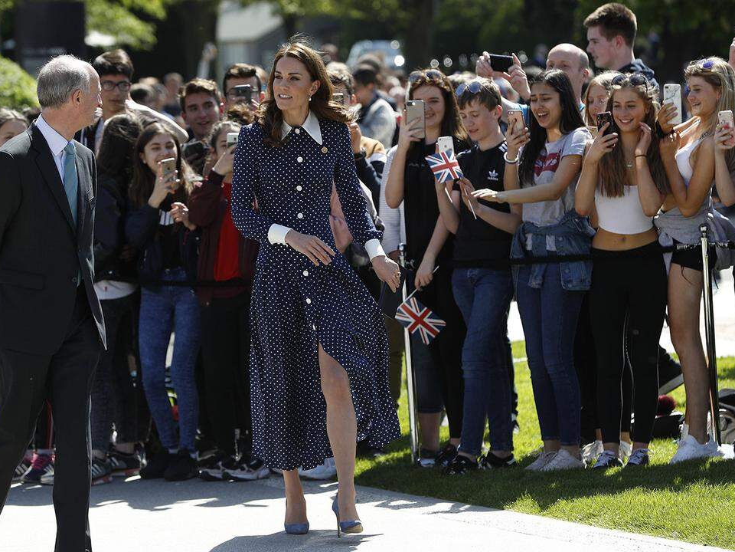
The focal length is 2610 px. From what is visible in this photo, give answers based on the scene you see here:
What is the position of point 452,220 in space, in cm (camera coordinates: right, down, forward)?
(50, -33, 1537)

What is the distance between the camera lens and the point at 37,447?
1645cm

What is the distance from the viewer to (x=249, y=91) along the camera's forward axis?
1738cm

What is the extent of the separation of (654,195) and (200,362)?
3649mm

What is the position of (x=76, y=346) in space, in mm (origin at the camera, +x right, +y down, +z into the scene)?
(-1275, 307, 11394)

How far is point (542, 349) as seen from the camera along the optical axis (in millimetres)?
14909

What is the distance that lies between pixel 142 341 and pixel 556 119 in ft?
10.1

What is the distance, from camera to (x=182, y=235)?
16411 mm

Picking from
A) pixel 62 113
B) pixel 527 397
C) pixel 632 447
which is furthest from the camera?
pixel 527 397

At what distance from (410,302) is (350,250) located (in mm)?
488

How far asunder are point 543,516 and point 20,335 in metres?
3.05

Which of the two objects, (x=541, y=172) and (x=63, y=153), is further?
(x=541, y=172)

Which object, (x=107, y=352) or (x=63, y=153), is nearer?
(x=63, y=153)

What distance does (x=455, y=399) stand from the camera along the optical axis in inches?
630

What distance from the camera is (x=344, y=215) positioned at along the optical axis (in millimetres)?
13257

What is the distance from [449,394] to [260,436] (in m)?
3.16

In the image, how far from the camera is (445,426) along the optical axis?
18.5 meters

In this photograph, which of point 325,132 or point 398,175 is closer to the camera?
point 325,132

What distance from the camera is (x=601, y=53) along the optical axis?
59.2 feet

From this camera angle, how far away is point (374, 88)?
24721 mm

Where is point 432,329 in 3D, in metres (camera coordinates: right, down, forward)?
(0.38, 0.31, 15.36)

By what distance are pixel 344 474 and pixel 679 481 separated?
1.89 m

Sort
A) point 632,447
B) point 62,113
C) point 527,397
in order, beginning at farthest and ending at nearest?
point 527,397 > point 632,447 > point 62,113
